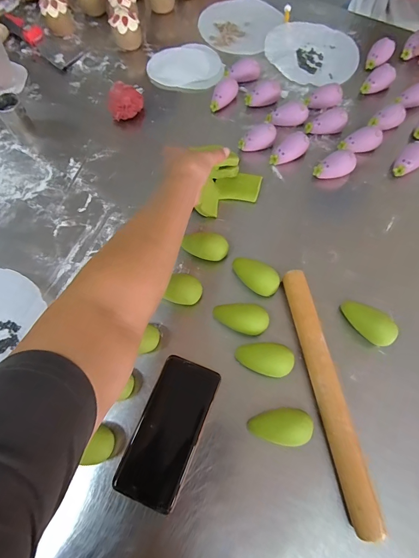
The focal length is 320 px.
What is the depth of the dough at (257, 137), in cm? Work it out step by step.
Opposite edges: (238, 144), (276, 132)
Real size ~ 6.9 cm
Apparent size = sqrt((276 - 238)**2 + (144 - 132)**2) = 40 px
Depth = focal length * real size / apparent size = 320 * 6.9 / 40 = 55.2 cm
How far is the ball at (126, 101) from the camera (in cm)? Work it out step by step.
Opposite edges: (120, 81), (120, 122)
Real size ~ 7.5 cm
Apparent size = 122 - 81 = 41 px
Depth = focal length * real size / apparent size = 320 * 7.5 / 41 = 58.5 cm
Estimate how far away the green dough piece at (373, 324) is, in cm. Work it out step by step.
Opposite edges: (345, 301), (394, 342)
Real size ~ 8.2 cm
Apparent size = sqrt((394 - 345)**2 + (342 - 301)**2) = 64 px
Depth = focal length * real size / apparent size = 320 * 8.2 / 64 = 41.0 cm
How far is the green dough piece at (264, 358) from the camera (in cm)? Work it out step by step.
Opposite edges: (235, 351), (294, 365)
Real size ~ 7.6 cm
Apparent size = sqrt((294 - 235)**2 + (365 - 351)**2) = 61 px
Depth = focal length * real size / apparent size = 320 * 7.6 / 61 = 39.9 cm
